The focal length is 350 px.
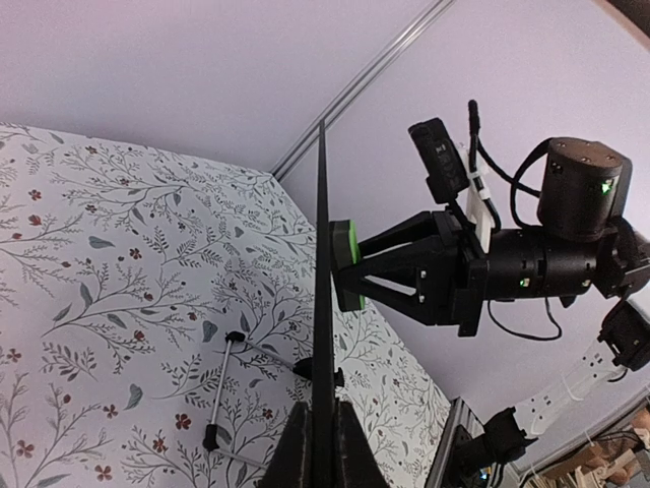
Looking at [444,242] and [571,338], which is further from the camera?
[571,338]

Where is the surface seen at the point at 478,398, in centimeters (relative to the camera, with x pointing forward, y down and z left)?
(69.5, 37.0, -36.6)

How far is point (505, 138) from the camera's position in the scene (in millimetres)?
661

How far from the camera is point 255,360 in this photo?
1.286ft

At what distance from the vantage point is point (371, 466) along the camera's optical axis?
0.200 ft

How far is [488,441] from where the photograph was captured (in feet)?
1.58

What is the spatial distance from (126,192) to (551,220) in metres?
0.48

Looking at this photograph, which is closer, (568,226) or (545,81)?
(568,226)

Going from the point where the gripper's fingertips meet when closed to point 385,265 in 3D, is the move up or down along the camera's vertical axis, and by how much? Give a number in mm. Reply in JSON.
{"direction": "up", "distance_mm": 33}

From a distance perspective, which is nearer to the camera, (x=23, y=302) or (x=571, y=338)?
(x=23, y=302)

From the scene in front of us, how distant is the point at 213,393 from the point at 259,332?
12.6cm

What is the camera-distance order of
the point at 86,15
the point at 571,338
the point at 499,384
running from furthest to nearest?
the point at 499,384
the point at 571,338
the point at 86,15

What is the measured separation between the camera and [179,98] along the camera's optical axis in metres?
0.52

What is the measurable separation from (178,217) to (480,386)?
2.361 feet

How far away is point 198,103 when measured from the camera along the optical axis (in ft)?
1.84

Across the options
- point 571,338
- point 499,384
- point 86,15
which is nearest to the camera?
point 86,15

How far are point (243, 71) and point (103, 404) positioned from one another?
1.832 ft

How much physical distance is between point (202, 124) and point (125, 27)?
0.27m

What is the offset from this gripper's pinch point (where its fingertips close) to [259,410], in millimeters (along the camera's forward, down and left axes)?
(247, 133, 68)

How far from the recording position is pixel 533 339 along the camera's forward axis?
63.7 cm

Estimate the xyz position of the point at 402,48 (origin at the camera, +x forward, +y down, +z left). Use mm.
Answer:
(756, -474, -200)

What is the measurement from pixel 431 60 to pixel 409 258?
0.70 metres

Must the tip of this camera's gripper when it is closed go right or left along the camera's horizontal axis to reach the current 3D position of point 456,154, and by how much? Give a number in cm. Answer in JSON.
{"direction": "right", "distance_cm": 8.6}

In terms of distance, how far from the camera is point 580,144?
0.20 metres

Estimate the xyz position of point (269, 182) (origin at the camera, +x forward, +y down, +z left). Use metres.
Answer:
(0.816, -0.136, 0.125)

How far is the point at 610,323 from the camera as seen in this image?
37.3cm

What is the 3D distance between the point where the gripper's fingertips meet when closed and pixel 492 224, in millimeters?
182
